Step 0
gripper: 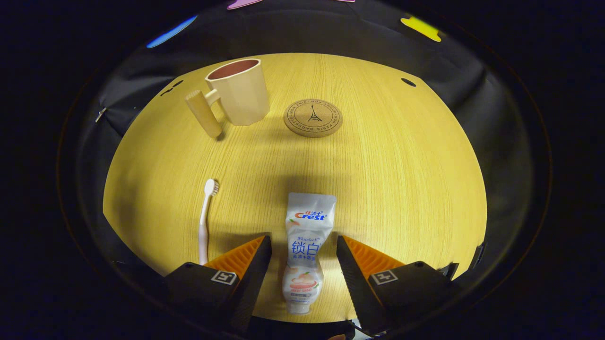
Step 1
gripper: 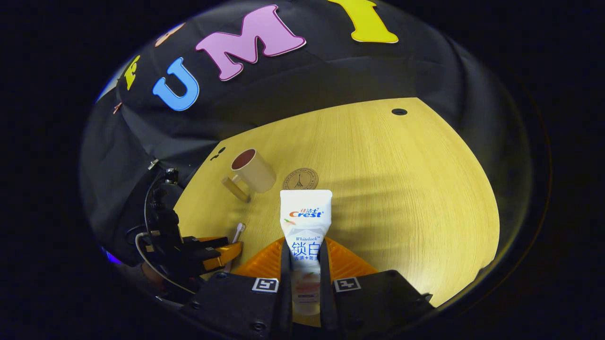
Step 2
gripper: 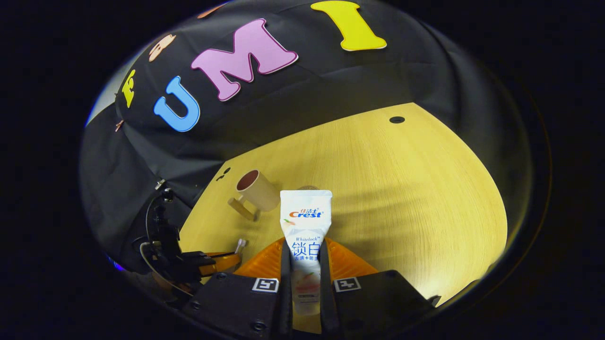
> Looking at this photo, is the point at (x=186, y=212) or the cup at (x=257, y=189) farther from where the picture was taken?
point at (x=186, y=212)
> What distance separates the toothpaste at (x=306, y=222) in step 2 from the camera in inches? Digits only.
5.2
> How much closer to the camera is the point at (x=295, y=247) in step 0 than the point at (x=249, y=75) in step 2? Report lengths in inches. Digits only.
11.1
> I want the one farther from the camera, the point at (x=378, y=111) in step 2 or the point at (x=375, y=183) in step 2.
point at (x=378, y=111) in step 2
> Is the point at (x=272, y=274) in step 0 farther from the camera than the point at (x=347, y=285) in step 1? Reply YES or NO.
YES.
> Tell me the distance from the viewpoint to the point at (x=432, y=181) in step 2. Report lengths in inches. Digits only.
8.2
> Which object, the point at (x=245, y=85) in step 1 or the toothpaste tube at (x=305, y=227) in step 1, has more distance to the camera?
point at (x=245, y=85) in step 1
